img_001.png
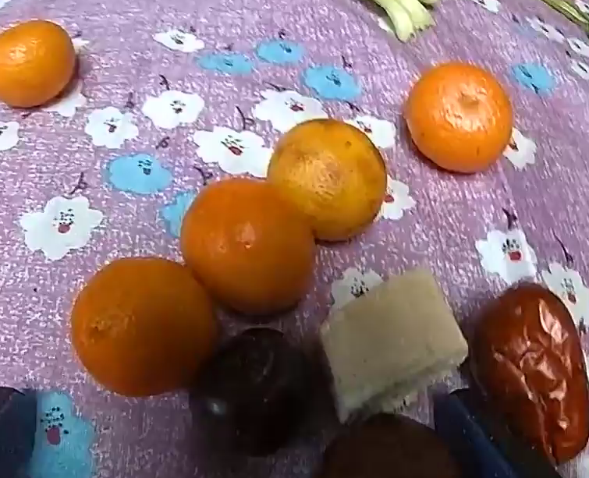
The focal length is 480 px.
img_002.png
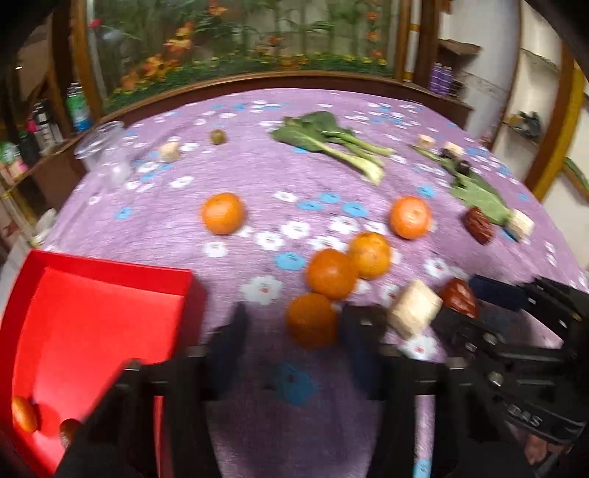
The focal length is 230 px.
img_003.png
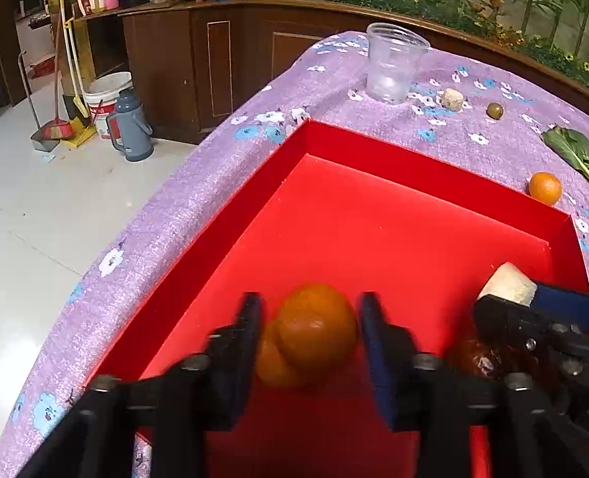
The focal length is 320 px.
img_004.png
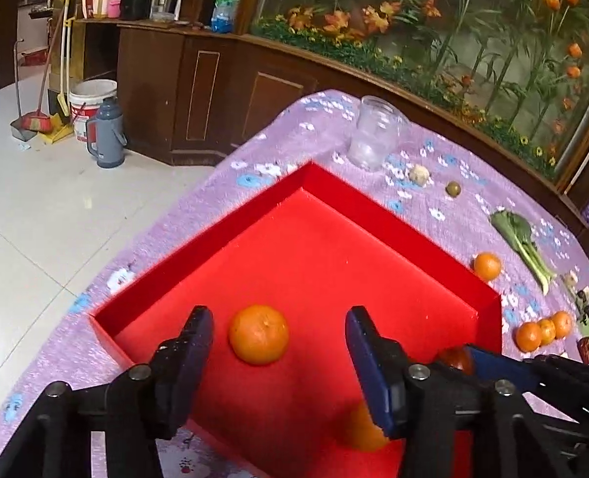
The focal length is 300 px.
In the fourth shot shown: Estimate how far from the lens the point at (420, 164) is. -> 49.6 cm
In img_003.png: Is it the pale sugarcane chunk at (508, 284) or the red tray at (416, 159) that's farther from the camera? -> the red tray
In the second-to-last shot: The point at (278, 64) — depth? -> 125.2 cm
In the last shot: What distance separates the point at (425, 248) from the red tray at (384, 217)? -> 4.8 cm
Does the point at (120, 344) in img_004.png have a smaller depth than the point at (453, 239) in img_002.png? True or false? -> true
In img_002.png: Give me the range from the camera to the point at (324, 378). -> 11.3 cm
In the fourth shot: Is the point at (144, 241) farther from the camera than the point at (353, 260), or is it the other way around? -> the point at (353, 260)
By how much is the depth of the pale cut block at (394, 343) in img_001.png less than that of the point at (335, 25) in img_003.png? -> 95.1 cm
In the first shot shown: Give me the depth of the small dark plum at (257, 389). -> 9.4 cm
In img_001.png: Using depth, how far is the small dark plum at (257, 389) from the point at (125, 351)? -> 2.8 cm
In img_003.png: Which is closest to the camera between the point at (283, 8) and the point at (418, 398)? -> the point at (418, 398)
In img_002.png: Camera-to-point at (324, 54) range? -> 89.2 cm
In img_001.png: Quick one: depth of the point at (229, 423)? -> 9.1 cm
